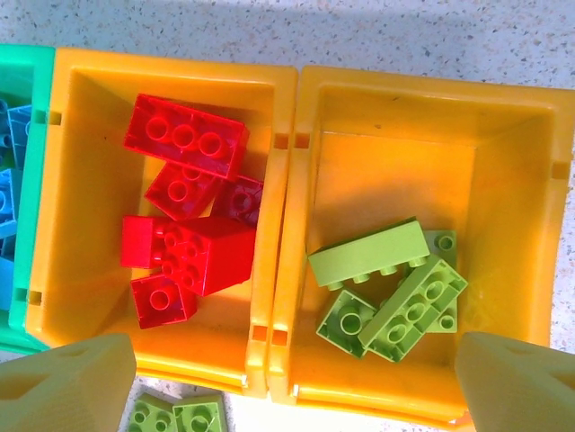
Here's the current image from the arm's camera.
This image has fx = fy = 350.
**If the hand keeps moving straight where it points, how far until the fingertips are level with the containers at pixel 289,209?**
75 millimetres

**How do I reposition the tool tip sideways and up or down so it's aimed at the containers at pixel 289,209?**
1 millimetre left, 7 millimetres up

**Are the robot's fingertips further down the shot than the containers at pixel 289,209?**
yes

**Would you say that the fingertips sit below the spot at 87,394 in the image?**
no

